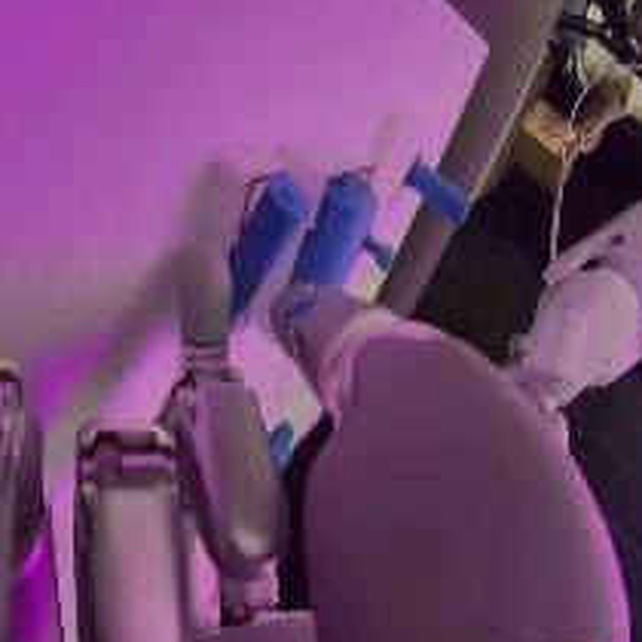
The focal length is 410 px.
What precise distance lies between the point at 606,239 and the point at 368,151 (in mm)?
315

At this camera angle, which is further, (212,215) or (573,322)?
(573,322)

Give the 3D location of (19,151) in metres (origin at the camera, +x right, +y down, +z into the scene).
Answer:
(-0.058, -0.028, 0.065)

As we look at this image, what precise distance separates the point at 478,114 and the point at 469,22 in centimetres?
15.7

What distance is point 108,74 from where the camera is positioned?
74mm

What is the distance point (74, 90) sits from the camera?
69 mm

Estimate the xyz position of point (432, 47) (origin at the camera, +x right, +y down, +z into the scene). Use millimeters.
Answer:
(62, -119, 204)

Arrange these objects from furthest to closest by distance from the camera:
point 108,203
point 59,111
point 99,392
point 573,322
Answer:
point 573,322 → point 99,392 → point 108,203 → point 59,111

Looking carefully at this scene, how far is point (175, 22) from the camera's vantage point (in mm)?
81

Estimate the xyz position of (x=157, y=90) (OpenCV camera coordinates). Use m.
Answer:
(-0.037, -0.044, 0.087)

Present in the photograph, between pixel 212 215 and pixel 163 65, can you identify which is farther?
pixel 212 215

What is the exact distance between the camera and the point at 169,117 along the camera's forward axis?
94 mm

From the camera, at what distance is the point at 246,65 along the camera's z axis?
0.107 m

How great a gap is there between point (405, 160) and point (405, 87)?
0.174ft

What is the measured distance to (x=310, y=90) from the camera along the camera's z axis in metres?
0.138

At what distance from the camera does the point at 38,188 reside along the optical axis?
72 mm

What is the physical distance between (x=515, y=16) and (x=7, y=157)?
1.341 feet

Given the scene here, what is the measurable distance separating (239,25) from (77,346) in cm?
8.4

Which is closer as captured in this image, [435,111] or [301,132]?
[301,132]

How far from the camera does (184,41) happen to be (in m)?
0.086

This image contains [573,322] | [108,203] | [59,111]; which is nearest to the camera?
[59,111]

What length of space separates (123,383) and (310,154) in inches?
3.89

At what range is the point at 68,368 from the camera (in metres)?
0.104
